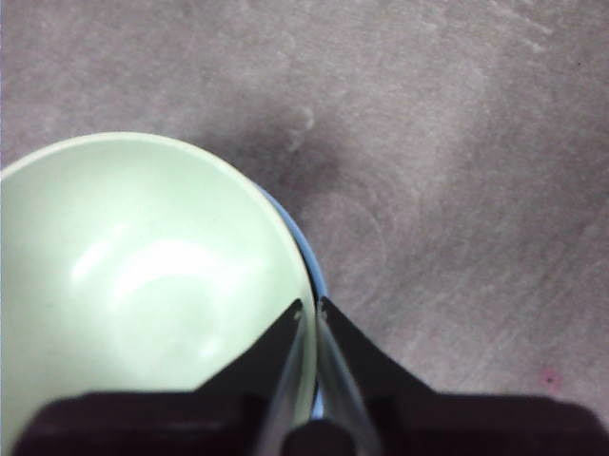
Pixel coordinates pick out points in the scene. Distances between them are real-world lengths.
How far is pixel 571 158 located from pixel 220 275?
0.538 ft

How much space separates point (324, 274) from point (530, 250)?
9.3 cm

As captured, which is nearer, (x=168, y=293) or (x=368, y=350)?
(x=368, y=350)

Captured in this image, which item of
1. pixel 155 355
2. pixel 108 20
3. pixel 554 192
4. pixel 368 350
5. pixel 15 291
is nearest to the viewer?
pixel 368 350

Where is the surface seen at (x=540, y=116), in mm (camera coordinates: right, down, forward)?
(105, -51, 199)

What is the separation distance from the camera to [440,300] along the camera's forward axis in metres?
0.195

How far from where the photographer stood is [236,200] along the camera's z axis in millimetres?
147

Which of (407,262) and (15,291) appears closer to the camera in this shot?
(15,291)

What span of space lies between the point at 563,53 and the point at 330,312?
0.174 meters

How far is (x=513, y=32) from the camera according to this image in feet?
0.667

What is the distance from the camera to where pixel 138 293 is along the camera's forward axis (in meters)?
0.170

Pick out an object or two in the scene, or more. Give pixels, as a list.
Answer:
- blue bowl (318, 284)

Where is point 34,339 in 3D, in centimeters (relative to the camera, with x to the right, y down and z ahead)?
(-9.7, 4.0, 15.1)

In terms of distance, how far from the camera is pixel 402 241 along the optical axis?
199 millimetres

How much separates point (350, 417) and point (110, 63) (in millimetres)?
213

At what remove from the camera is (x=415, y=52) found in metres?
0.207

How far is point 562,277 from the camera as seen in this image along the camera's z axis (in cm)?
19.1

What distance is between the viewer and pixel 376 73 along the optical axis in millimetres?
208
